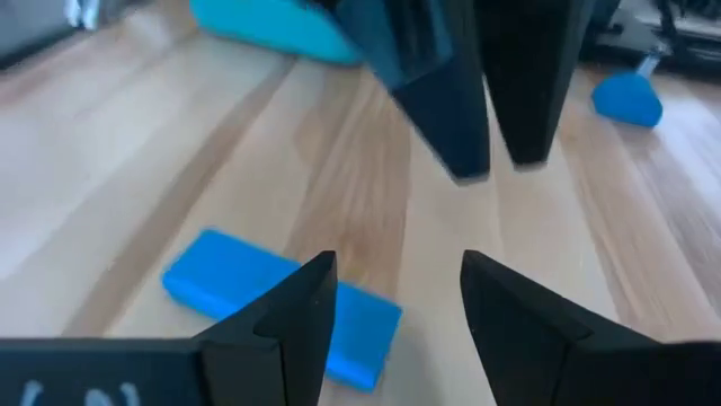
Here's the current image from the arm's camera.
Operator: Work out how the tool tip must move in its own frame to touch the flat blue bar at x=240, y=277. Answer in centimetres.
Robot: left 4.9, down 0.5 and forward 0.1
